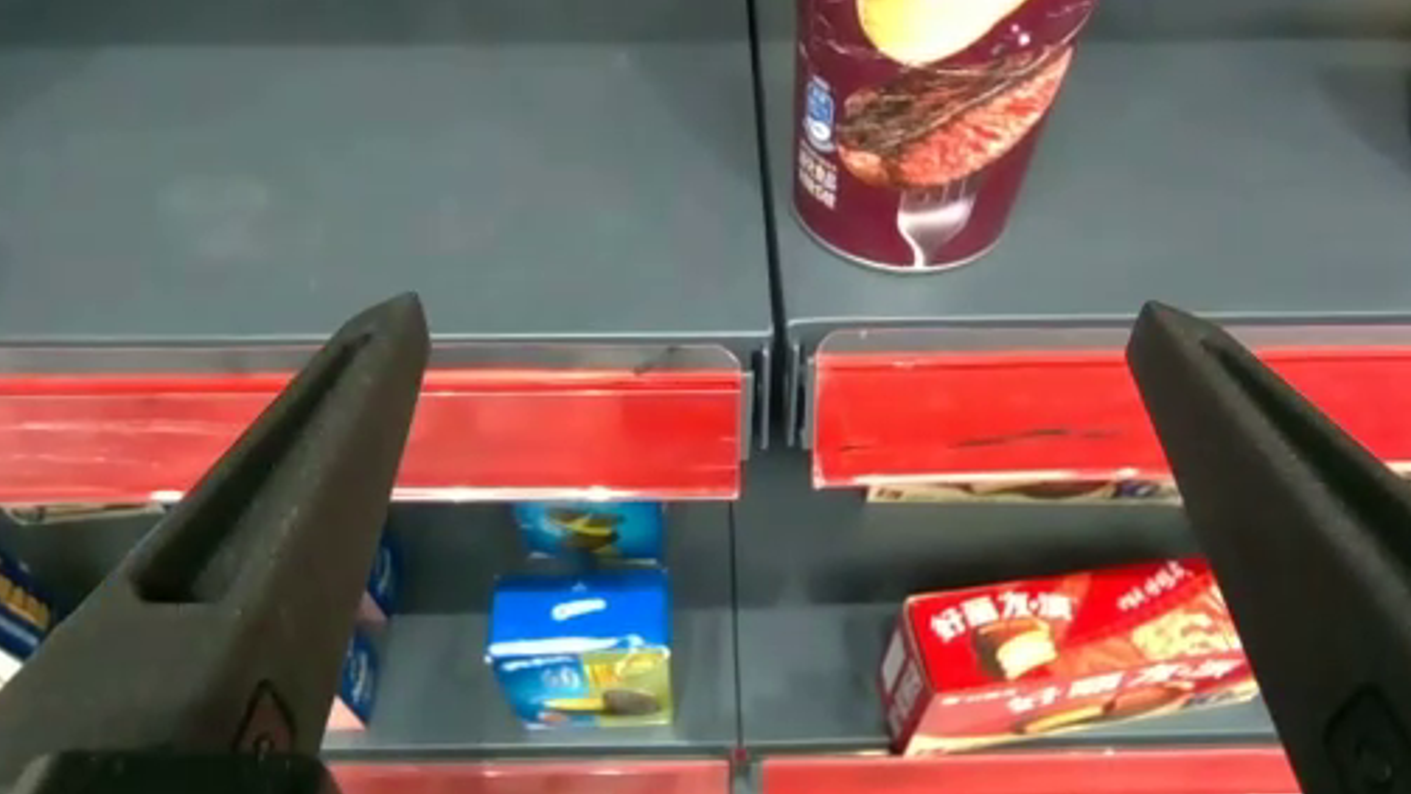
If a marble started at the red box at 1064,652 and rolled straight toward the right edge of the photo, would it cross the photo's centre line? no
Which direction, left or right, would a camera pan that heads toward the red box at 1064,652? right
